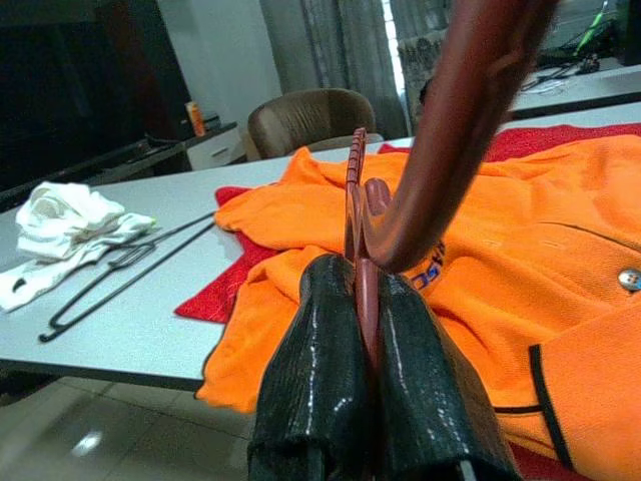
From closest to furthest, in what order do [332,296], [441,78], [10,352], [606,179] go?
[441,78]
[332,296]
[606,179]
[10,352]

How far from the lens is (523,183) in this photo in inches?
13.71

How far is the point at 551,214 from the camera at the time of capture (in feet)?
0.88

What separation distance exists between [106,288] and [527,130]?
26.54 inches

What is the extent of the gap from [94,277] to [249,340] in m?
0.39

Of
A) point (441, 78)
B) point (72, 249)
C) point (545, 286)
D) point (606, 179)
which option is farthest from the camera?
point (72, 249)

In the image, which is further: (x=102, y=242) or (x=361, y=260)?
(x=102, y=242)

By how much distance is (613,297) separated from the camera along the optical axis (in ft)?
0.72

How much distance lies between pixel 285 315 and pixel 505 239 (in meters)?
0.16

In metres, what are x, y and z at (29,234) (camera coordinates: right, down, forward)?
(-0.459, -0.006, 0.632)

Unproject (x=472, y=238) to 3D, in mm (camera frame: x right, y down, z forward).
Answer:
(95, 0, 259)

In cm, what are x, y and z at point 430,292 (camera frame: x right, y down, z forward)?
(7.1, 3.6, 27.1)

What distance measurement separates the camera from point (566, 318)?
0.21 m

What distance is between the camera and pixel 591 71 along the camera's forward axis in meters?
1.04

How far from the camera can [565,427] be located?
18.7 cm

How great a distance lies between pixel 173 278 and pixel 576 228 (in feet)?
1.45

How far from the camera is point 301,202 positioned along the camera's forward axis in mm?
526

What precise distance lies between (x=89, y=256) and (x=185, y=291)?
0.26m

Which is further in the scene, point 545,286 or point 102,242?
point 102,242

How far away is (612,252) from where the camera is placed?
0.23m

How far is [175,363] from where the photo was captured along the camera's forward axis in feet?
1.18

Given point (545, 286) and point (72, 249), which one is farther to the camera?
point (72, 249)

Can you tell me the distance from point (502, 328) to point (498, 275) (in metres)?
0.03
